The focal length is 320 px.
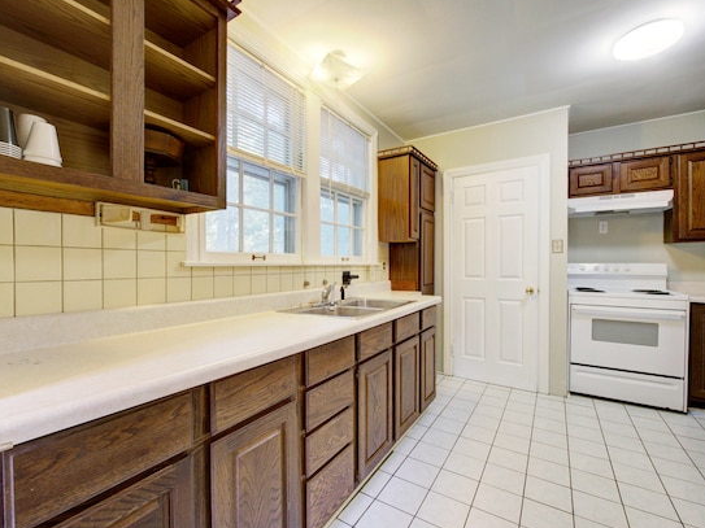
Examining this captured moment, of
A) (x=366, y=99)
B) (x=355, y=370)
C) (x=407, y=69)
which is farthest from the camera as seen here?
(x=366, y=99)

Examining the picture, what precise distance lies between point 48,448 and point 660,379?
3.66 metres

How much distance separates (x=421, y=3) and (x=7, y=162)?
188cm

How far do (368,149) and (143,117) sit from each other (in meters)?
2.18

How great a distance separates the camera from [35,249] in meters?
1.05

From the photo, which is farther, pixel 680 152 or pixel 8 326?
pixel 680 152

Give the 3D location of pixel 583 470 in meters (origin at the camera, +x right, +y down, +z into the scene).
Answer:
(1.32, 1.18, 1.84)

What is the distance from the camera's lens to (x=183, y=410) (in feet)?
2.77

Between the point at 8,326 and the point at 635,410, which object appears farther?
the point at 635,410

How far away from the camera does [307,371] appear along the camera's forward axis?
1.24 meters

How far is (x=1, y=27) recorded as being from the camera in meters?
0.97

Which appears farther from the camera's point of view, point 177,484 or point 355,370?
point 355,370

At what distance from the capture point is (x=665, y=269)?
9.96ft

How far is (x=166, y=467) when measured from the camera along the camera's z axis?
0.81 meters

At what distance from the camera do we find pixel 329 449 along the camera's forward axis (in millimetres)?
1377

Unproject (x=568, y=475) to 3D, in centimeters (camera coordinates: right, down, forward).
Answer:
(120, 118, 179)

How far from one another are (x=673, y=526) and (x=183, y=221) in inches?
102

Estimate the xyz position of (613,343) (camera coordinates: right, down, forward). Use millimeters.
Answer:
(2202, 670, 2733)

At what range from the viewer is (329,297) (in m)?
2.27

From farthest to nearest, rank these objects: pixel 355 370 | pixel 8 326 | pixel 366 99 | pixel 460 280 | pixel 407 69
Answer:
pixel 460 280 → pixel 366 99 → pixel 407 69 → pixel 355 370 → pixel 8 326

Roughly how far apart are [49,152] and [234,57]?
3.93ft

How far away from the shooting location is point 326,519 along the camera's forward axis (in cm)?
137

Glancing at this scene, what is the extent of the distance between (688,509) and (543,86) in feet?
8.94
